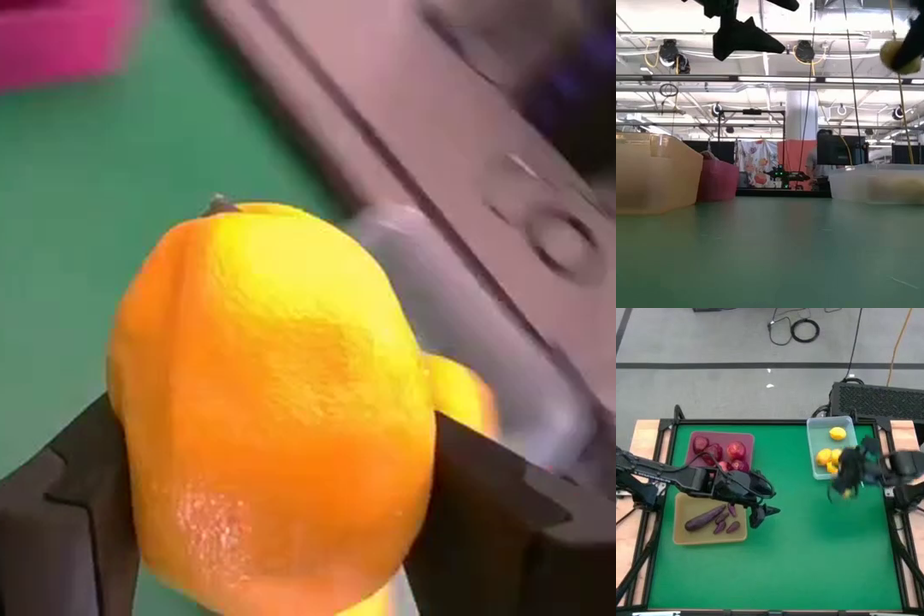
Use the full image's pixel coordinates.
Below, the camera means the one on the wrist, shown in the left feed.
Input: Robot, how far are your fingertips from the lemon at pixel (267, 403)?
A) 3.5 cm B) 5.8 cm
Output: A) 3.5 cm
